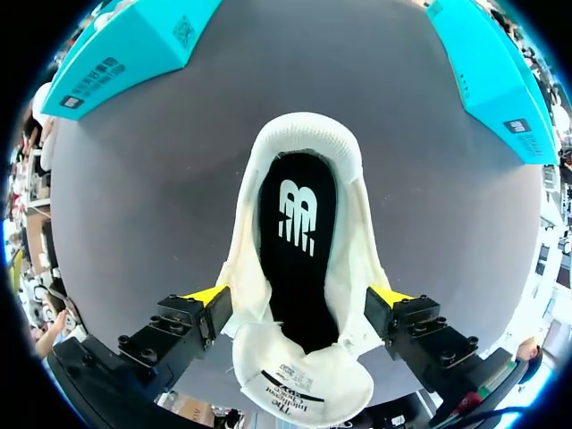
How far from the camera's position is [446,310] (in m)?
0.222

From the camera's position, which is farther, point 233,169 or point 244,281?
point 233,169

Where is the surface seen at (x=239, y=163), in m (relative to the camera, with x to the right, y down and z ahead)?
(-0.060, -0.057, 0.175)

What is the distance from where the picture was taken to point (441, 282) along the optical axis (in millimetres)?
210

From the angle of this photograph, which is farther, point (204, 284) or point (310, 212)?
point (204, 284)

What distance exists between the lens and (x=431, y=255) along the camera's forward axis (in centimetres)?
20.2

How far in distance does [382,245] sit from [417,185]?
0.083m

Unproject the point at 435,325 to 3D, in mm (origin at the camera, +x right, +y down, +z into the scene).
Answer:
(58, 45, 54)

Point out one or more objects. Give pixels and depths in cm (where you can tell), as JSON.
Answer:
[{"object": "black insole", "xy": [300, 260], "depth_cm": 15.2}, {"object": "tongue", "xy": [300, 388]}]

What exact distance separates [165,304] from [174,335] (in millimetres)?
21

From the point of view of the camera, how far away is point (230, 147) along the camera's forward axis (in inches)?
6.76

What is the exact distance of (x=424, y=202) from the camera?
0.190 metres

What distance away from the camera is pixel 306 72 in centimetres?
16.2

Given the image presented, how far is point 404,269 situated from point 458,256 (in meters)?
0.114

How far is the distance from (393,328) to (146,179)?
0.890 feet

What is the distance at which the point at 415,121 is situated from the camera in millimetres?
174

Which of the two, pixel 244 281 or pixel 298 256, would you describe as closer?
pixel 244 281

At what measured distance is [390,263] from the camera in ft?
0.653
